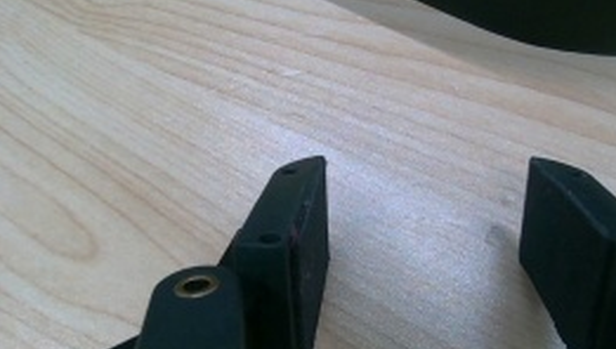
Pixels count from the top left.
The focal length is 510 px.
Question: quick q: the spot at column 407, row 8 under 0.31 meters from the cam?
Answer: Yes

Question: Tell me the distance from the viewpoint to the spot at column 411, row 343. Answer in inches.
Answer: Estimated at 3.9 inches.

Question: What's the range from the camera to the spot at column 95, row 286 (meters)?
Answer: Close to 0.115 meters.

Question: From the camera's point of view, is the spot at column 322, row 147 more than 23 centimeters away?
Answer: No

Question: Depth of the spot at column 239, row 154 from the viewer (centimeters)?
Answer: Roughly 12.7 centimeters.

